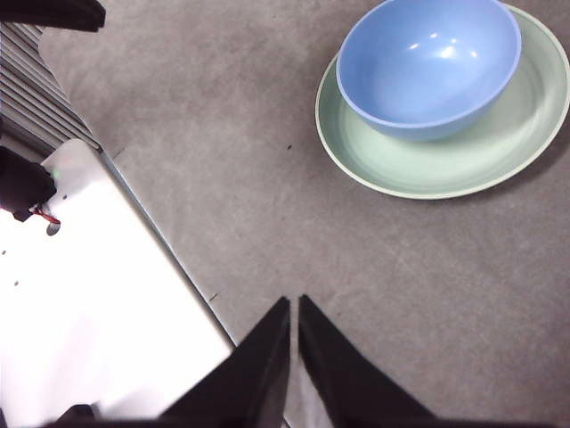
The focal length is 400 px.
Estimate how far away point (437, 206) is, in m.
0.325
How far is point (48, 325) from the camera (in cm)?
40.8
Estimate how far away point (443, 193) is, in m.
0.305
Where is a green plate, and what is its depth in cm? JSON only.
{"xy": [477, 158], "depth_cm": 32.1}
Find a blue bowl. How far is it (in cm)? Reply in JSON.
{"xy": [424, 66], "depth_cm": 36.3}
